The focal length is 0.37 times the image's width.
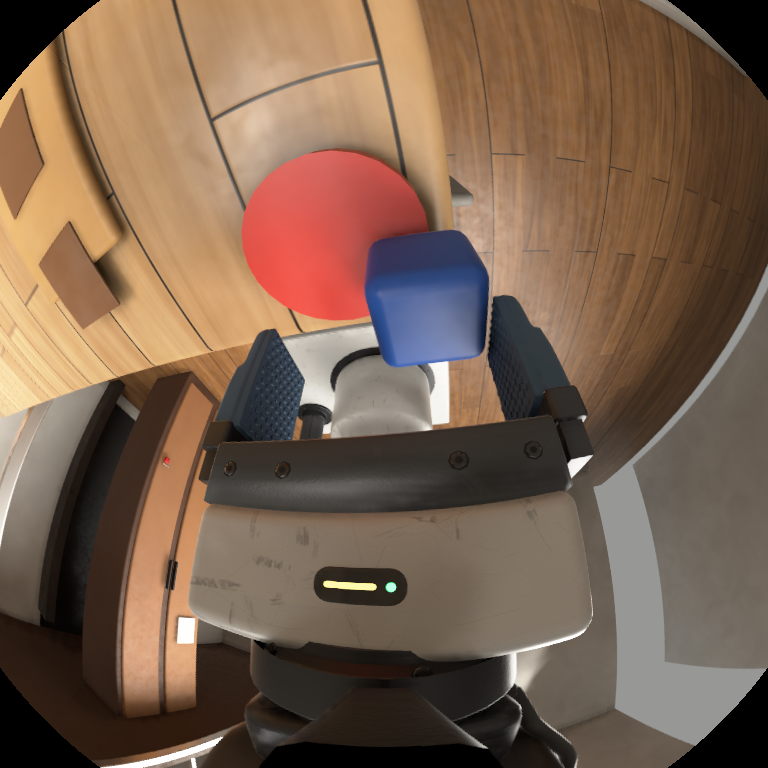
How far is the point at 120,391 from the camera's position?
166.9 centimetres

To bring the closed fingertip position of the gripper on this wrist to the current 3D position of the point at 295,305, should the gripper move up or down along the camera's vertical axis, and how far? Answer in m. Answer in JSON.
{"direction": "up", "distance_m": 0.028}

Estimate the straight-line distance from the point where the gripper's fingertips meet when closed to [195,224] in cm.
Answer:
14.1

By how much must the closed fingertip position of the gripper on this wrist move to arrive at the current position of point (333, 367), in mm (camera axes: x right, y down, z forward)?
(-98, -13, 418)

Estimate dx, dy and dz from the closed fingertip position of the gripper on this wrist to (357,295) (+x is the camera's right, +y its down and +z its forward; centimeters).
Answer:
(-1.6, -3.1, 2.9)

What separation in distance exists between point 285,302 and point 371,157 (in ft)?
0.315

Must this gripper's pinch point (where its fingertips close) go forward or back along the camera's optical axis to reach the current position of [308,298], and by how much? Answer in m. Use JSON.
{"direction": "forward", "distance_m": 0.030}

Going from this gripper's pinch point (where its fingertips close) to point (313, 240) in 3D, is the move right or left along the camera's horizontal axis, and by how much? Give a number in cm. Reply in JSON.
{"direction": "left", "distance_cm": 3.7}

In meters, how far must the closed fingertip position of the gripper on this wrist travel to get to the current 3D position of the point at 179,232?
0.153

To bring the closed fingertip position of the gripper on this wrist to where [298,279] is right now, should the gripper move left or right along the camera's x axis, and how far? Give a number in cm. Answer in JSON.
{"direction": "left", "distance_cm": 4.9}

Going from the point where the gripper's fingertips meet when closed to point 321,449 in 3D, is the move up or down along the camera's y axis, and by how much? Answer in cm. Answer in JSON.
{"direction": "down", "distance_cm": 3.6}

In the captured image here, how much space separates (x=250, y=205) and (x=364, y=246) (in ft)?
0.208

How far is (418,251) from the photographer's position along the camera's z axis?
0.358ft

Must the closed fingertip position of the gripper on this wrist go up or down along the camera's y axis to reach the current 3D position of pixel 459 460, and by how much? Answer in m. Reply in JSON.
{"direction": "down", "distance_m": 0.036}

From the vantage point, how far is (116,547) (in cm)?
84.8

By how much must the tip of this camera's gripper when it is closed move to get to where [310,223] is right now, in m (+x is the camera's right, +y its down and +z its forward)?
(-0.037, -0.060, -0.006)

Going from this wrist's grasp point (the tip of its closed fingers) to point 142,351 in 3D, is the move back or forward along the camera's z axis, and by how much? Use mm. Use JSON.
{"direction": "forward", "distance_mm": 83}

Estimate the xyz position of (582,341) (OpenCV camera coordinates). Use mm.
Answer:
(1135, -243, 1363)

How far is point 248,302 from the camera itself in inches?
7.11

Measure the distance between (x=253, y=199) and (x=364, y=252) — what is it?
6.4cm
